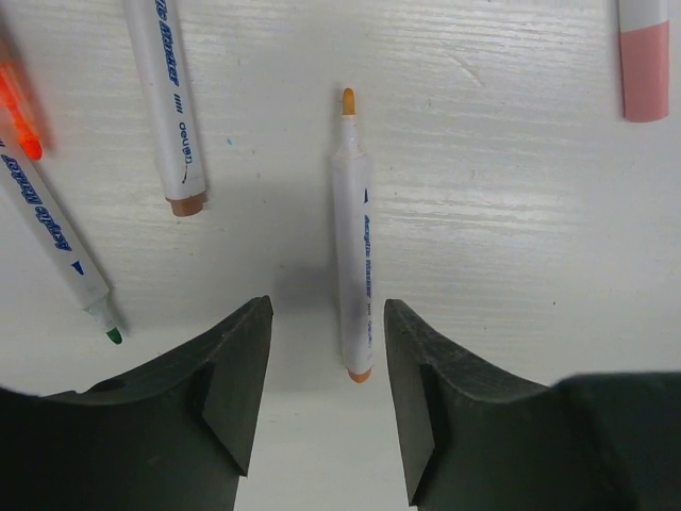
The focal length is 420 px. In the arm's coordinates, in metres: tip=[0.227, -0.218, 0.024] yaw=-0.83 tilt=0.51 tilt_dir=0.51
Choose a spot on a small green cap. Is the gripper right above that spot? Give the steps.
Small green cap: pixel (112, 334)
Spot straight below the gripper: (323, 289)
Error right in the image: about -0.079 m
Error up in the image: about -0.011 m
Image right, in the arm's axes = (cos(yaw), sin(yaw)) = (cos(-0.83), sin(-0.83)) = (0.675, -0.738)
Image up, in the arm's axes = (-sin(yaw), cos(yaw)) = (0.738, 0.675)
Move = error right * image right + error up * image up = -0.079 * (0.675, -0.738) + (-0.011) * (0.738, 0.675) = (-0.061, 0.051) m
New position = tip + move = (0.227, -0.218) + (-0.061, 0.051) = (0.166, -0.167) m
Distance to move = sqrt((-0.061)^2 + 0.051^2) = 0.080 m
Lined up (within 0.02 m)? 0.080 >= 0.02, so no
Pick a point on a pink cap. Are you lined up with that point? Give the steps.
Pink cap: pixel (644, 45)
Spot straight below the gripper: (323, 289)
Error right in the image: about 0.103 m
Error up in the image: about 0.085 m
Image right, in the arm's axes = (cos(yaw), sin(yaw)) = (cos(-0.83), sin(-0.83)) = (0.675, -0.738)
Image up, in the arm's axes = (-sin(yaw), cos(yaw)) = (0.738, 0.675)
Move = error right * image right + error up * image up = 0.103 * (0.675, -0.738) + 0.085 * (0.738, 0.675) = (0.132, -0.019) m
New position = tip + move = (0.227, -0.218) + (0.132, -0.019) = (0.359, -0.237) m
Distance to move = sqrt(0.132^2 + (-0.019)^2) = 0.133 m
Lined up (within 0.02 m)? 0.133 >= 0.02, so no
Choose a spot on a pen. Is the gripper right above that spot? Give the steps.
Pen: pixel (353, 197)
Spot straight below the gripper: (323, 289)
Error right in the image: about 0.012 m
Error up in the image: about 0.037 m
Image right, in the arm's axes = (cos(yaw), sin(yaw)) = (cos(-0.83), sin(-0.83)) = (0.675, -0.738)
Image up, in the arm's axes = (-sin(yaw), cos(yaw)) = (0.738, 0.675)
Move = error right * image right + error up * image up = 0.012 * (0.675, -0.738) + 0.037 * (0.738, 0.675) = (0.035, 0.016) m
New position = tip + move = (0.227, -0.218) + (0.035, 0.016) = (0.262, -0.202) m
Distance to move = sqrt(0.035^2 + 0.016^2) = 0.038 m
Lined up (within 0.02 m)? 0.038 >= 0.02, so no
